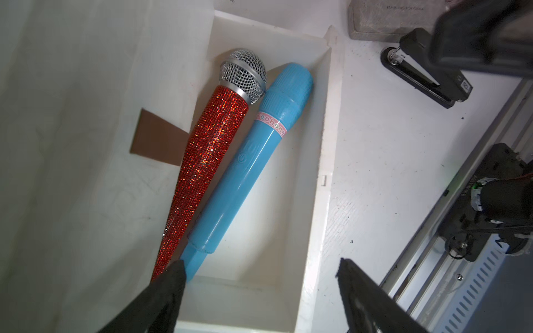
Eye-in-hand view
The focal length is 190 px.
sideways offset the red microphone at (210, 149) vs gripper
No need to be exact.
52 millimetres left.

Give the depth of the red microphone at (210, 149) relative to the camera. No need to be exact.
Around 182 millimetres.

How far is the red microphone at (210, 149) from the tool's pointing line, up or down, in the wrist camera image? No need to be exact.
18 millimetres up.

